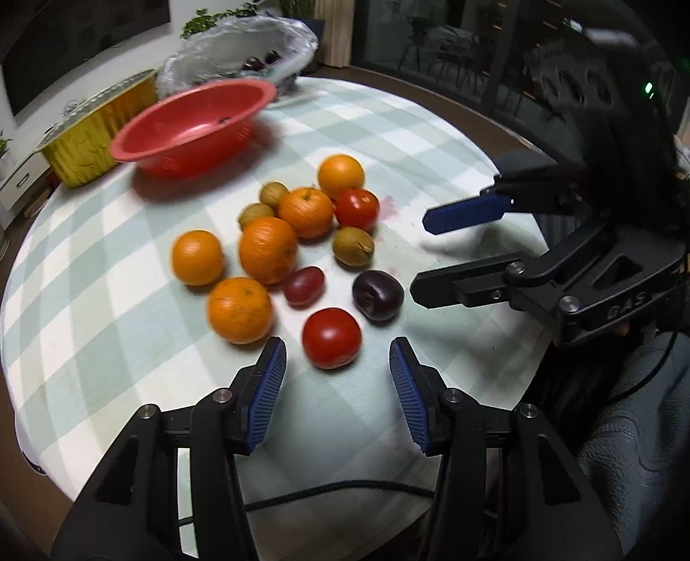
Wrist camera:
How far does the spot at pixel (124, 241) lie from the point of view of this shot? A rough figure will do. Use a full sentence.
The spot at pixel (124, 241) sits 7 inches from the camera.
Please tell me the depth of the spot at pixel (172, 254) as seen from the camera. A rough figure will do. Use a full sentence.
From the lens, the spot at pixel (172, 254) is about 6 inches away.
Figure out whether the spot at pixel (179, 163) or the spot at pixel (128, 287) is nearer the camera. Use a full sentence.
Weighing the spot at pixel (128, 287) against the spot at pixel (179, 163) for camera distance, the nearer is the spot at pixel (128, 287).
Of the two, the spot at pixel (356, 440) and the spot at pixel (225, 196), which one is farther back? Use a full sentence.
Between the spot at pixel (356, 440) and the spot at pixel (225, 196), the greater distance from the camera belongs to the spot at pixel (225, 196).
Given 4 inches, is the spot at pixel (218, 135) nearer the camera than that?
Nope.
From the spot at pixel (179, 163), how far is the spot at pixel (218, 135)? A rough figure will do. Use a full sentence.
The segment joining the spot at pixel (179, 163) and the spot at pixel (218, 135) has a length of 2 inches.
